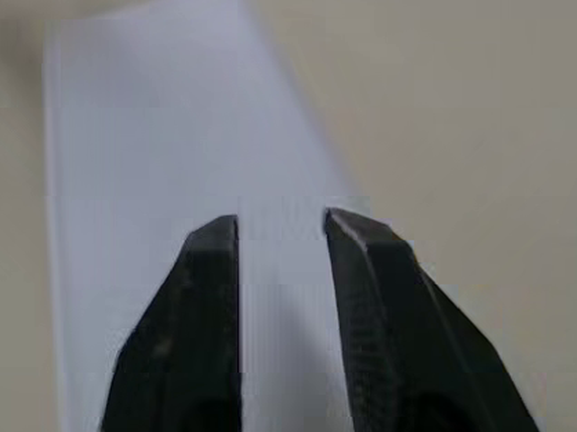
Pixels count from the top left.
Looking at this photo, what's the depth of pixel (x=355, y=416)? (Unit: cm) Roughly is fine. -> roughly 8 centimeters
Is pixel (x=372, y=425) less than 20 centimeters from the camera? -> yep
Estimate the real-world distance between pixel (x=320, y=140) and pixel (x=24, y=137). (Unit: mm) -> roughly 124 millimeters
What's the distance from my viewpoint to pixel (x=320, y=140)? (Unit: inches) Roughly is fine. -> roughly 7 inches
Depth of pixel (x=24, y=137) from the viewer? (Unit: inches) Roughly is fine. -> roughly 8 inches
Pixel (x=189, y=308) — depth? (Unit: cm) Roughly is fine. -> roughly 7 centimeters
